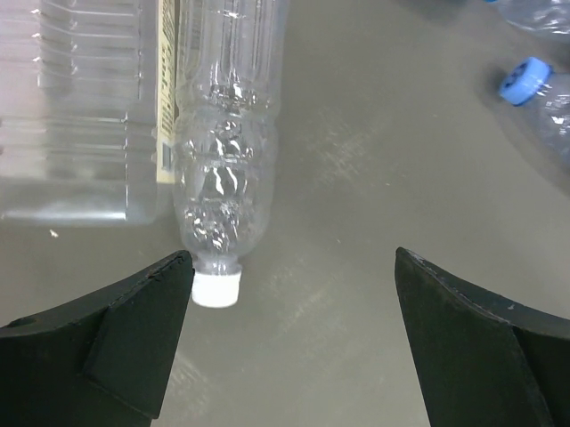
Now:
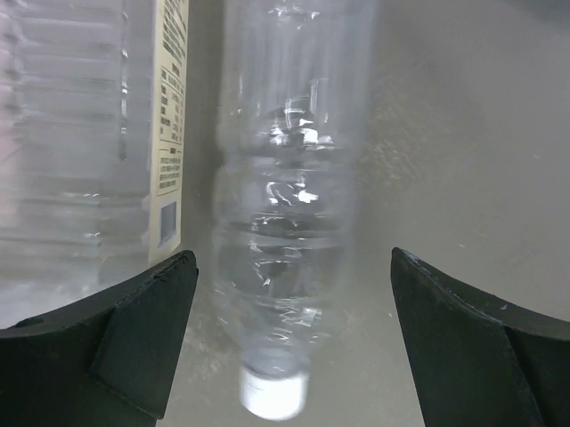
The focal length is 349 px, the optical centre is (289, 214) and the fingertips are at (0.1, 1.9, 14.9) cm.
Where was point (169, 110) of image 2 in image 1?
[166, 75]
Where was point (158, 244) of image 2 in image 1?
[161, 168]
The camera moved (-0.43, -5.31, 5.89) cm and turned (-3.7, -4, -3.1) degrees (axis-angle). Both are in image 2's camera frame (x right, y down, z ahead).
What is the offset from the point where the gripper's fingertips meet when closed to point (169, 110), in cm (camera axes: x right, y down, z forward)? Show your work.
Match in image 1: (166, 75)
Lens distortion: small
With the camera's turn undone = (166, 75) rotated by (3.7, 4, 3.1) degrees = (198, 46)
Shift in y = 46 - 110 = -64 px
Pixels from centre = 46 - 214 = -168 px
Depth = (focal length · move down - pixels from centre · move ahead) / shift = (349 · (-5.31) - (-168) · 5.89) / (-64) = (-1853.19 - (-989.52)) / (-64) = -863.67 / (-64) = 13.5 cm
Right of the camera = (x - centre x) · depth / focal length = (169 - 289) · 13.5 / 349 = -4.6 cm
Down from the camera = (y - centre y) · depth / focal length = (110 - 214) · 13.5 / 349 = -4.0 cm
From the fingertips = (right, down, depth) - fingertips = (-4.6, -4.0, 13.5) - (0.1, 1.9, 14.9) = (-4.7, -5.9, -1.4) cm
Would the fingertips close on that exact spot? no
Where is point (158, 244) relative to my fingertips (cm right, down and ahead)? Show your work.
Match in image 1: (161, 168)
Lens distortion: small
With the camera's turn undone = (161, 168) rotated by (3.7, 4, 3.1) degrees = (190, 140)
Shift in y = 140 - 244 = -104 px
Pixels from centre = 140 - 214 = -74 px
Depth = (focal length · move down - pixels from centre · move ahead) / shift = (349 · (-5.31) - (-74) · 5.89) / (-104) = (-1853.19 - (-435.86)) / (-104) = -1417.33 / (-104) = 13.6 cm
Right of the camera = (x - centre x) · depth / focal length = (158 - 289) · 13.6 / 349 = -5.1 cm
Down from the camera = (y - centre y) · depth / focal length = (244 - 214) · 13.6 / 349 = 1.2 cm
From the fingertips = (right, down, depth) - fingertips = (-5.1, 1.2, 13.6) - (0.1, 1.9, 14.9) = (-5.2, -0.7, -1.3) cm
Would the fingertips close on that exact spot? no
